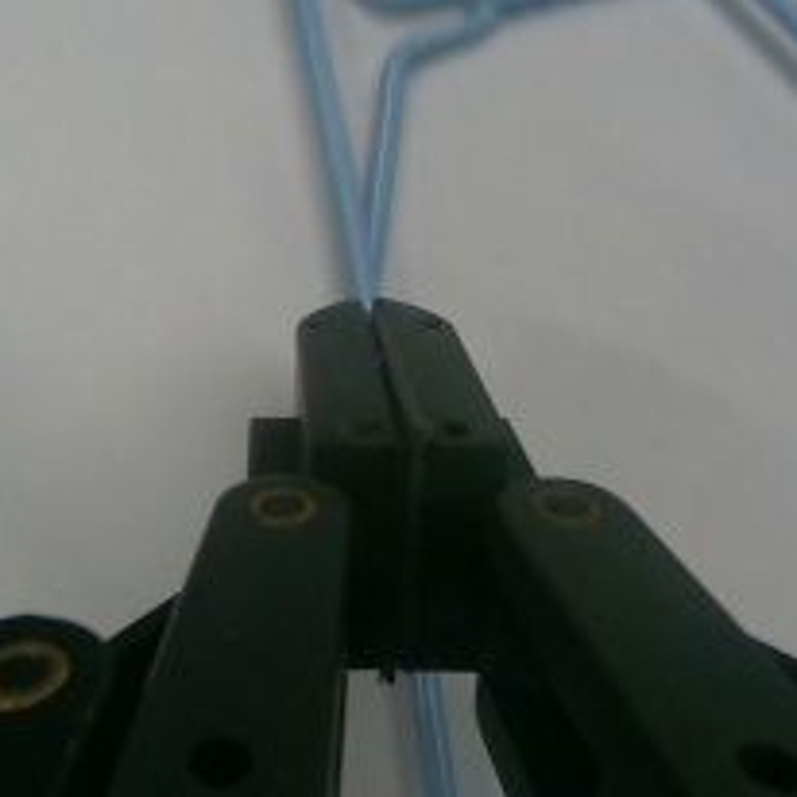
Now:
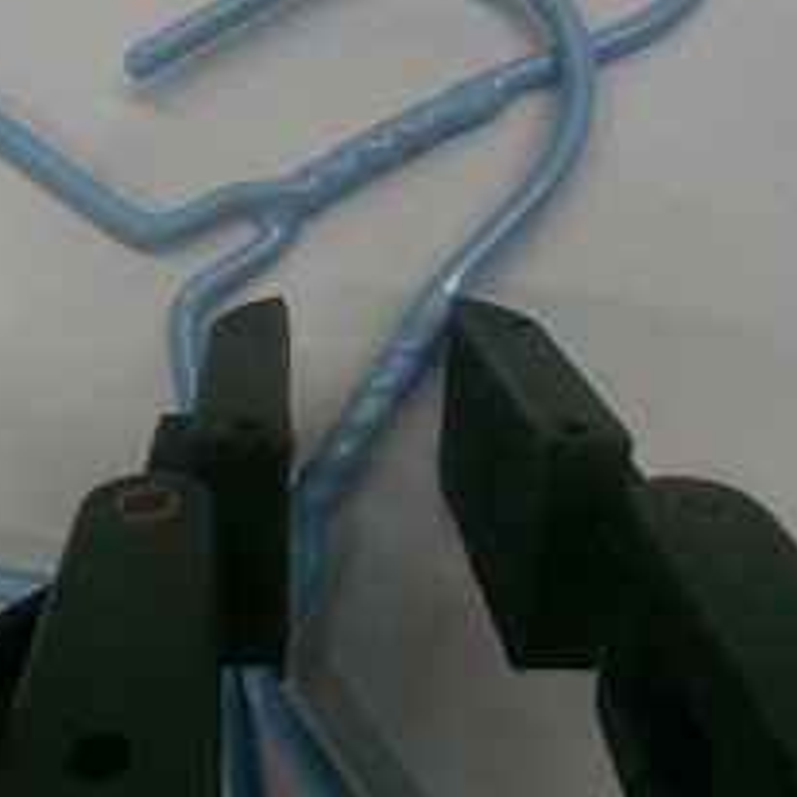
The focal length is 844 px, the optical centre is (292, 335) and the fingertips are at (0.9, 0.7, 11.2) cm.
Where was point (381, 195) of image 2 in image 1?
[567, 9]
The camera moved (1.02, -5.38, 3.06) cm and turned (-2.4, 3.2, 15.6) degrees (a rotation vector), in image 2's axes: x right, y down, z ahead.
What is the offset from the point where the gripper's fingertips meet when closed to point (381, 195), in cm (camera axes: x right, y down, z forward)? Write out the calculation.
Match in image 1: (567, 9)
Lens distortion: small
Corrected for the turn = (567, 9) rotated by (2.4, -3.2, -15.6) degrees = (419, -84)
Shift in y = -84 − 195 = -279 px
Pixels from centre = -84 − 335 = -419 px
Depth = (focal length × move down − pixels from centre × move ahead) ÷ shift = (844 × (-5.38) − (-419) × 3.06) ÷ (-279) = (-4540.72 − (-1282.14)) ÷ (-279) = -3258.58 ÷ (-279) = 11.7 cm
Right of the camera = (x − centre x) × depth ÷ focal length = (381 − 292) × 11.7 ÷ 844 = 1.2 cm
Down from the camera = (y − centre y) × depth ÷ focal length = (195 − 335) × 11.7 ÷ 844 = -1.9 cm
Offset = (right, down, depth) − fingertips = (1.2, -1.9, 11.7) − (0.9, 0.7, 11.2) = (0.3, -2.6, 0.5) cm
Would the fingertips close on that exact spot? no
